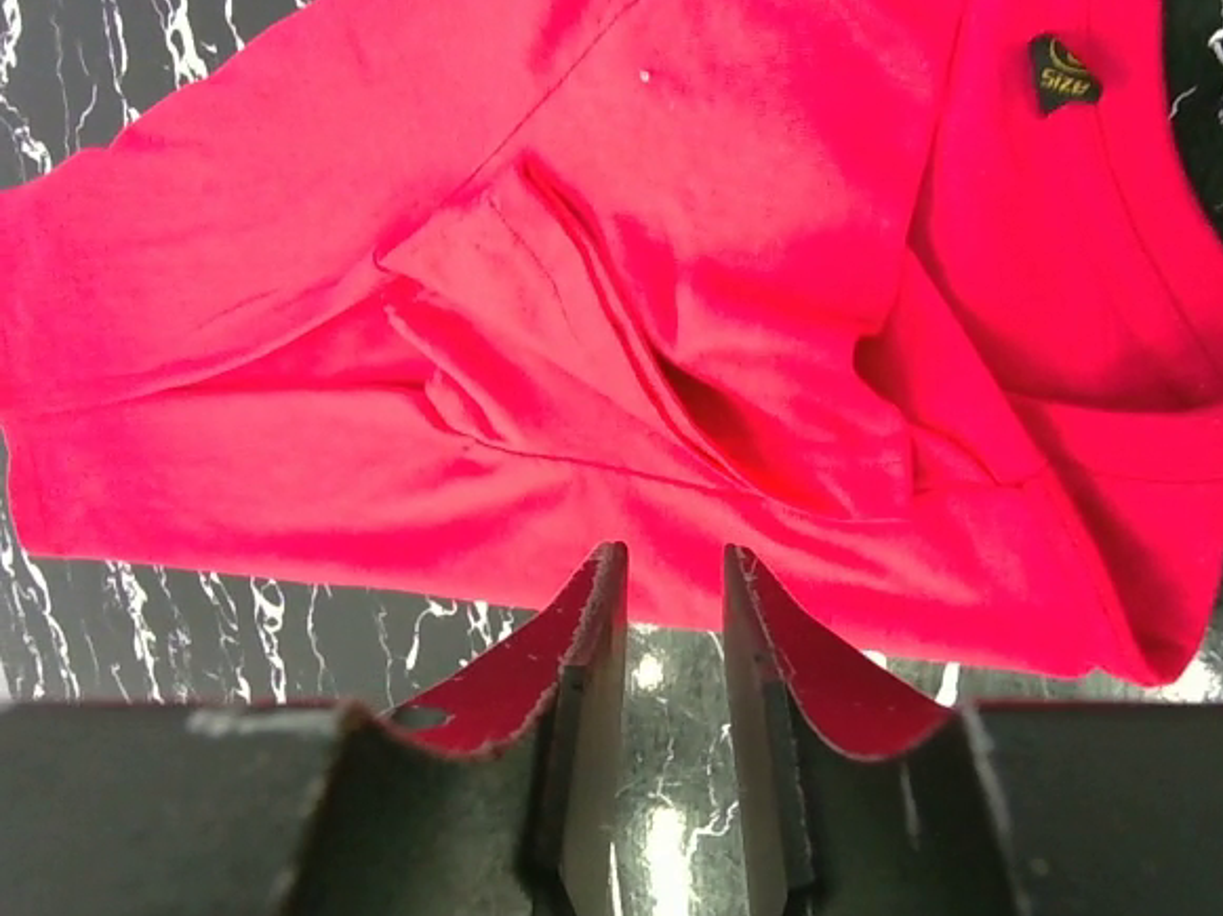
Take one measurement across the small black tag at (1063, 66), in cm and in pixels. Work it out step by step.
Real span ≈ 1.4 cm
Edges: (1056, 37), (1072, 101)
Apparent span = √((1072 - 1056)² + (101 - 37)²) = 66 px
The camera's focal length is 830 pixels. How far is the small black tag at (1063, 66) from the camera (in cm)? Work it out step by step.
Distance from the camera = focal length · real span / apparent span = 830 · 1.4 / 66 = 17.6 cm
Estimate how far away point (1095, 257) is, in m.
0.185
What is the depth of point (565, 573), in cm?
28.1
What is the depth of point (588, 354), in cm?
25.0
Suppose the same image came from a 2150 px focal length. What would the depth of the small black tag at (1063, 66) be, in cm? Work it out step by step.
Distance from the camera = focal length · real span / apparent span = 2150 · 1.4 / 66 = 45.6 cm
